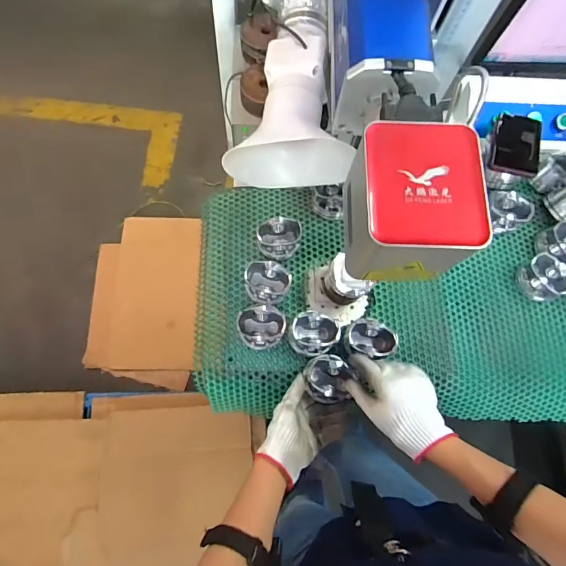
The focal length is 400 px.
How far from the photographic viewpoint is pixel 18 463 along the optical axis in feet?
3.597

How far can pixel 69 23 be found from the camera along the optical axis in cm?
208.3

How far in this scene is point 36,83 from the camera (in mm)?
2139

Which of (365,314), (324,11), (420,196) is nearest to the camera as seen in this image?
(420,196)

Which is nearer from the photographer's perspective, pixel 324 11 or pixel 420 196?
pixel 420 196

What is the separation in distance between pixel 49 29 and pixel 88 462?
2.195 metres

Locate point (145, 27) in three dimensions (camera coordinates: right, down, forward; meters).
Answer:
(-0.761, -1.413, 2.170)

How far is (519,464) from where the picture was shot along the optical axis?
4.548ft

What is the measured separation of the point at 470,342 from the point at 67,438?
3.654 feet

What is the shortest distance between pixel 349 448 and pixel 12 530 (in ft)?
3.032

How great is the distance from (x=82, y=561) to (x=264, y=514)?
874 mm

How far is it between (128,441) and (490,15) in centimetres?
124.2

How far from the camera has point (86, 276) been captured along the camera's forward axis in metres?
1.551

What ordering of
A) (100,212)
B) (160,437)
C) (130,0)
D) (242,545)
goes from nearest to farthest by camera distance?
(242,545) < (160,437) < (100,212) < (130,0)

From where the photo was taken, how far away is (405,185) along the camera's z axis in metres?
0.344

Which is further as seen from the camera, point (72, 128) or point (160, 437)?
point (72, 128)

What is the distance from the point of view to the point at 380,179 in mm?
340

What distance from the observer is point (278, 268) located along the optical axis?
25.89 inches

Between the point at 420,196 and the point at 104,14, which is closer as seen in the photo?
the point at 420,196

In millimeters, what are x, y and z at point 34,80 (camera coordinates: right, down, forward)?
(-1365, -1110, 2130)

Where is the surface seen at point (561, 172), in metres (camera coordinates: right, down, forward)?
(0.524, -0.209, 0.776)

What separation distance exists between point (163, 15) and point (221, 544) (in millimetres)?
2498

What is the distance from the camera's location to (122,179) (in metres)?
2.057
